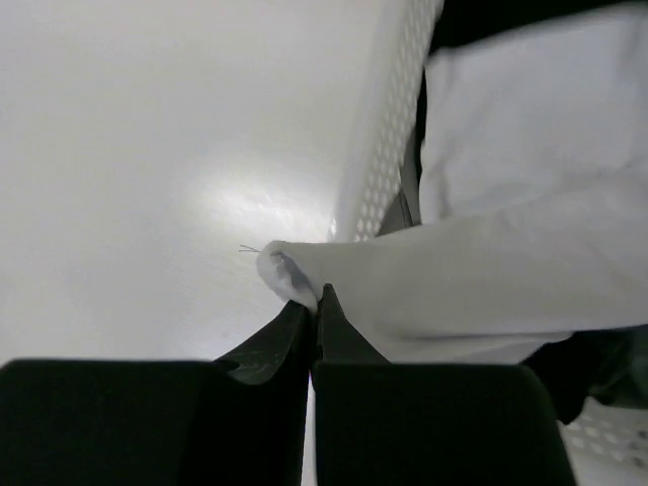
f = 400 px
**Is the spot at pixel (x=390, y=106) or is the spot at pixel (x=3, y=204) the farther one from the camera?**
The spot at pixel (x=3, y=204)

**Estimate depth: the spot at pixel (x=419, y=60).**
26.1 centimetres

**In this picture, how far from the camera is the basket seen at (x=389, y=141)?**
26.4 centimetres

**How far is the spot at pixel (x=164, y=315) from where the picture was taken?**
42.2 centimetres

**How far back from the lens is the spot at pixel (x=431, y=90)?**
27.4 centimetres

